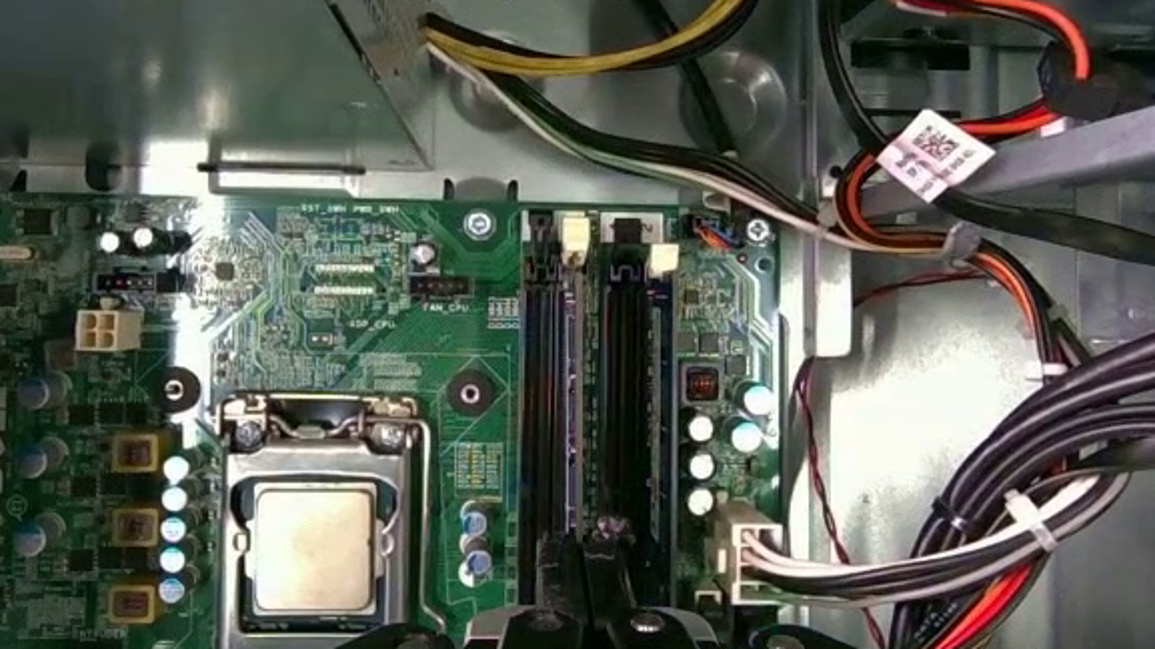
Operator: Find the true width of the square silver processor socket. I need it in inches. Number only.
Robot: 1.2
